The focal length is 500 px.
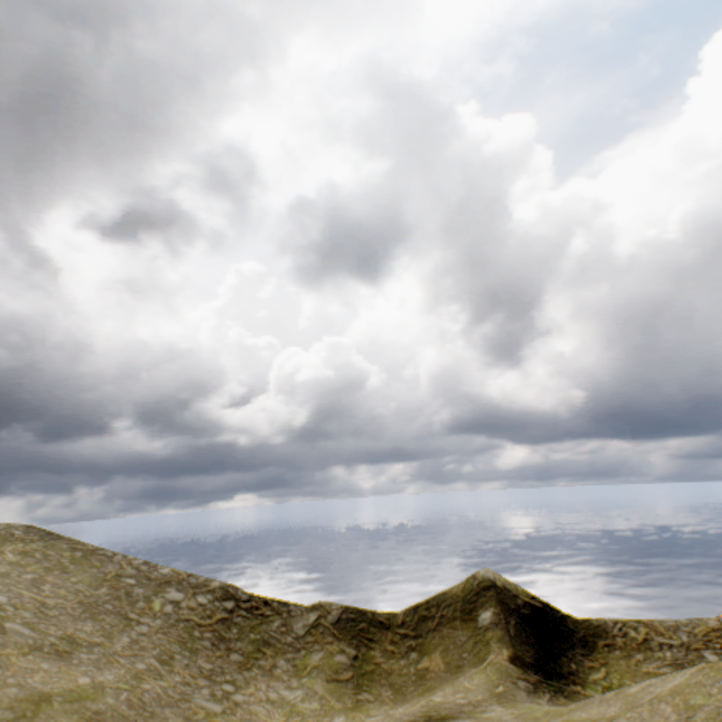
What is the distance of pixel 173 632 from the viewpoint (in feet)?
80.1

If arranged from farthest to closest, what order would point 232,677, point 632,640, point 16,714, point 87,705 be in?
point 632,640, point 232,677, point 87,705, point 16,714

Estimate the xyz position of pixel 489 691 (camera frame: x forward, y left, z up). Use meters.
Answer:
(20.61, -5.38, -14.33)

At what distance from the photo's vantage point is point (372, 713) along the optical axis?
20396 millimetres

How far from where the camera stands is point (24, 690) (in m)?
13.9

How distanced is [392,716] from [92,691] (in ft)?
36.3

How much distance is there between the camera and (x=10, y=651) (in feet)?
52.6

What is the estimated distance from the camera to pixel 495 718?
621 inches

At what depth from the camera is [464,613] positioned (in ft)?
90.2

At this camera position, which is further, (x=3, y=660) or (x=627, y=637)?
(x=627, y=637)

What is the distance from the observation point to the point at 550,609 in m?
28.8

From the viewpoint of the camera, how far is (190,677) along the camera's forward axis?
2124cm

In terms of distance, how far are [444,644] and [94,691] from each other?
58.0 feet

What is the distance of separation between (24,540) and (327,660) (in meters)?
20.7

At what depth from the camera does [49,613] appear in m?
20.9

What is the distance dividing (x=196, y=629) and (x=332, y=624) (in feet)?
25.7

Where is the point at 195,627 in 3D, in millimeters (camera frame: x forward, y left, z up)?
(25546, 9307, -15117)

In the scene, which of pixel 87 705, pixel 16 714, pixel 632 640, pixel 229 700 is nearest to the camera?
pixel 16 714

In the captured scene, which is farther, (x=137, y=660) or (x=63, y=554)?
(x=63, y=554)

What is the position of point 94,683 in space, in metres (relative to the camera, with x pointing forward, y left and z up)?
(16.40, 9.93, -12.13)

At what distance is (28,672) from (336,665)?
15415 mm

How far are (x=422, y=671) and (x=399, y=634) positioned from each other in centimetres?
318

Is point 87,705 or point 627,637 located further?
point 627,637
